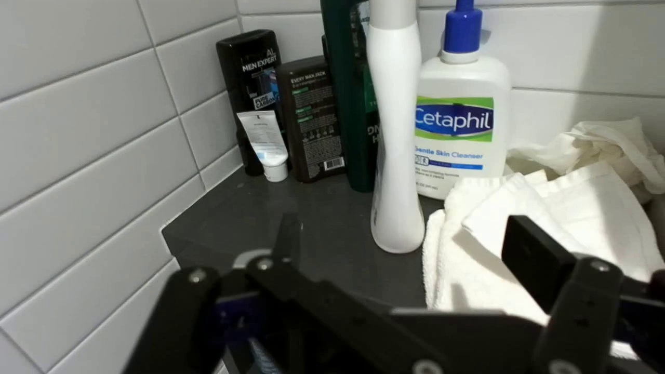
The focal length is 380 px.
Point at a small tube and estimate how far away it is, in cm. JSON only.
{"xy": [268, 145], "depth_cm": 45.4}
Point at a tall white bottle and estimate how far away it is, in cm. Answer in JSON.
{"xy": [397, 130], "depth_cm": 27.6}
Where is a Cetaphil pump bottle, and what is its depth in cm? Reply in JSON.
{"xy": [457, 125], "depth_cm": 35.1}
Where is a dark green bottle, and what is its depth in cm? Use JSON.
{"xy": [359, 104], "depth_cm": 36.6}
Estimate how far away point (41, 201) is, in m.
0.31
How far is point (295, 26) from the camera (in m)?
0.44
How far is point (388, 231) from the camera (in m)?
0.34
